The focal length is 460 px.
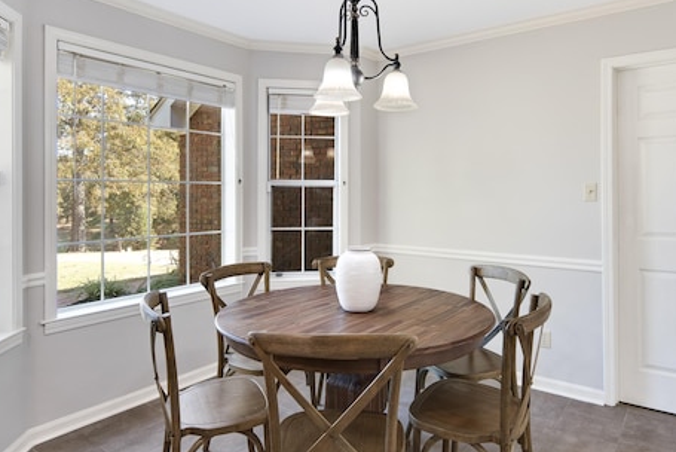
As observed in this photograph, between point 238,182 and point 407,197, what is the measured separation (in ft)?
4.35

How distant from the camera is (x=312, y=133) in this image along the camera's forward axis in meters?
3.71

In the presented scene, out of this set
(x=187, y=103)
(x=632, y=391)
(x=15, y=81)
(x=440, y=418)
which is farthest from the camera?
(x=187, y=103)

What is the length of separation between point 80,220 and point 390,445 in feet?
7.55

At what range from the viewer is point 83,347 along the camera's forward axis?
2.72m

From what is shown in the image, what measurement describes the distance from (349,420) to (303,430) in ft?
1.03

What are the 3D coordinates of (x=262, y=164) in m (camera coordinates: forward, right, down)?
(3.57, -0.58, -0.47)

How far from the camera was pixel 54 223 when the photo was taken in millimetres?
2594

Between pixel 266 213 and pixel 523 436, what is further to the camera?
pixel 266 213

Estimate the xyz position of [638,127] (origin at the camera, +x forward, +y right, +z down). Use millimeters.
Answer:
(2739, 1862, -612)

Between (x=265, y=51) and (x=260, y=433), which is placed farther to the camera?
(x=265, y=51)

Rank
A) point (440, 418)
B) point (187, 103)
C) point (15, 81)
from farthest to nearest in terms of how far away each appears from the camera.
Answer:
point (187, 103), point (15, 81), point (440, 418)

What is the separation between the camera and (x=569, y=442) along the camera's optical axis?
2375 millimetres

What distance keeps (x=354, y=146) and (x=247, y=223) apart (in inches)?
41.1

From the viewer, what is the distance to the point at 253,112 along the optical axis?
3548 mm

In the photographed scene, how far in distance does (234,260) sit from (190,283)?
339 millimetres

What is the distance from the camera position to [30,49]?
247 cm

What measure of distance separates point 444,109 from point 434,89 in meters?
0.18

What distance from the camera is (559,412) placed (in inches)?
107

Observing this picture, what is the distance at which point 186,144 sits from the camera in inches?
130

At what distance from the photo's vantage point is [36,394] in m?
2.52

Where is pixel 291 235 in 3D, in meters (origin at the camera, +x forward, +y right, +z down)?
(3.69, -0.36, 0.08)

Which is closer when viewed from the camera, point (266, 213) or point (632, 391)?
point (632, 391)
